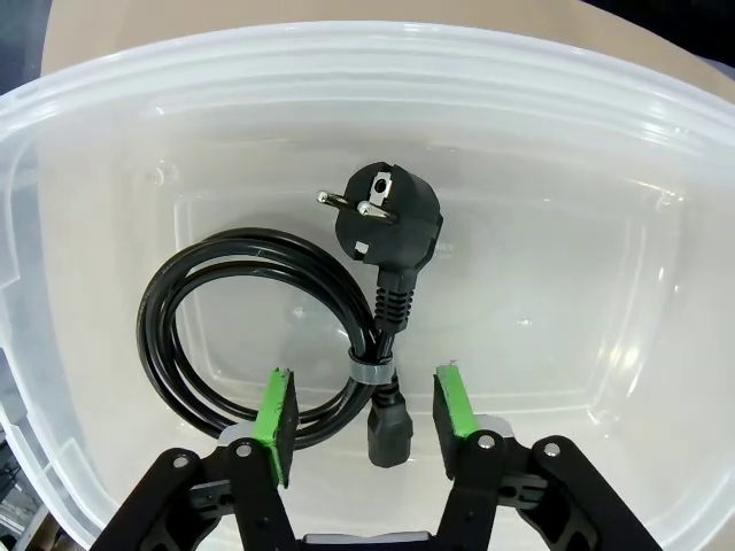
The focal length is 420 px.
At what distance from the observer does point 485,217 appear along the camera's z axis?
185mm

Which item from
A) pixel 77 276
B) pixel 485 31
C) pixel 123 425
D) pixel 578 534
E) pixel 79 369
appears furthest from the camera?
pixel 123 425

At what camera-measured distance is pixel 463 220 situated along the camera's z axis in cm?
18.6

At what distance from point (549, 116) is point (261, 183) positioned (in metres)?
0.131

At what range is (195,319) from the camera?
206 mm

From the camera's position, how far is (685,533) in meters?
0.143

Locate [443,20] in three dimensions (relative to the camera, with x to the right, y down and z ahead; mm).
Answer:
(35, -117, 157)

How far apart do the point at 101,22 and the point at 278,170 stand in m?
0.140

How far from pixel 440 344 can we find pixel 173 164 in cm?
16.0

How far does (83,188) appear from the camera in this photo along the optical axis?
0.577ft

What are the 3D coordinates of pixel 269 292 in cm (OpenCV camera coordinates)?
(-4.7, 0.4, 19.8)

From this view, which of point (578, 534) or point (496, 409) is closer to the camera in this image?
point (578, 534)

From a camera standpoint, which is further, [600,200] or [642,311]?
[642,311]

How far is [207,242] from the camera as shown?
16.5cm

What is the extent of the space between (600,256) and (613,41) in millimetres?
112

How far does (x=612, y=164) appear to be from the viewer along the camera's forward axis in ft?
0.536

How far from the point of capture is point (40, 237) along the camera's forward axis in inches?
7.22
